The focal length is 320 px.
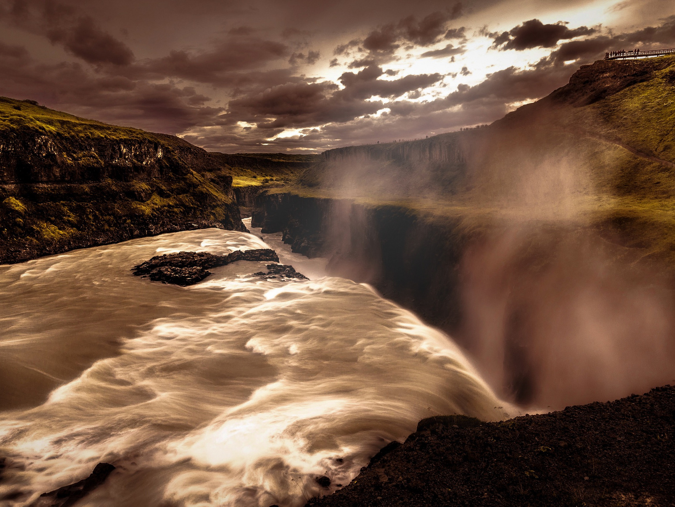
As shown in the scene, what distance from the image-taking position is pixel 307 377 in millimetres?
16398

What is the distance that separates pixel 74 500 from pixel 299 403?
758 cm

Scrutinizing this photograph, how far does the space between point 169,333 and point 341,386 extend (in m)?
12.8

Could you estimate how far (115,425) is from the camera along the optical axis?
37.2 feet

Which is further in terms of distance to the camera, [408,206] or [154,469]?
[408,206]

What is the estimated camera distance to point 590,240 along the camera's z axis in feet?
76.0

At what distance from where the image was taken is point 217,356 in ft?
60.3

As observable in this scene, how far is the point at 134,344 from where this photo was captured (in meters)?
18.8

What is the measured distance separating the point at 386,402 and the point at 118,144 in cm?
6817

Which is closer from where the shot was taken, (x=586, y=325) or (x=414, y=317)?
(x=586, y=325)

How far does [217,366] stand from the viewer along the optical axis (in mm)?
17176

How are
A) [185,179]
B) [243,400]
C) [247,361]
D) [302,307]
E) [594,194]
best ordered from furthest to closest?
1. [185,179]
2. [594,194]
3. [302,307]
4. [247,361]
5. [243,400]

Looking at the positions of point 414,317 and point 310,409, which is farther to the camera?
point 414,317

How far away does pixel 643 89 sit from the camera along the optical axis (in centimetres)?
4916

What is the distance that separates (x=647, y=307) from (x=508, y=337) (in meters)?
7.75

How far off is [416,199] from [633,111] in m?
31.5

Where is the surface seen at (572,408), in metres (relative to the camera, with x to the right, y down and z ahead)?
(7.55, 4.99, 10.51)

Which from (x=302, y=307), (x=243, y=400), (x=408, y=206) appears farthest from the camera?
(x=408, y=206)

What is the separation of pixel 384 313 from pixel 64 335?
21.8 meters

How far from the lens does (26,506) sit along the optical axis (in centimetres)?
779

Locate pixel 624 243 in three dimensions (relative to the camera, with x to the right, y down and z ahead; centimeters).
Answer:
(1896, -63, 2173)

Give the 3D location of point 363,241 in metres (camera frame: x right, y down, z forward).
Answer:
(4.23, -1.96, 52.83)

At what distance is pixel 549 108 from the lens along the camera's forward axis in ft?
193
